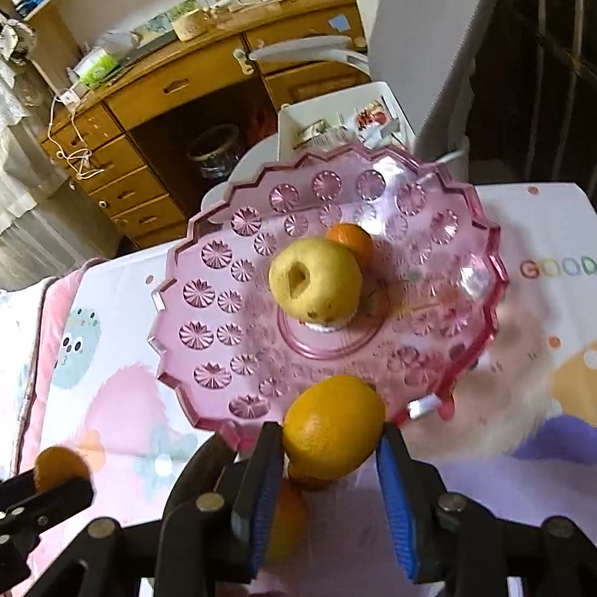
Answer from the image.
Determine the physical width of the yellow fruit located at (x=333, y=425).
~1.4 inches
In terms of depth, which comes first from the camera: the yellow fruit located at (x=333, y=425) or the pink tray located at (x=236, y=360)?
The yellow fruit
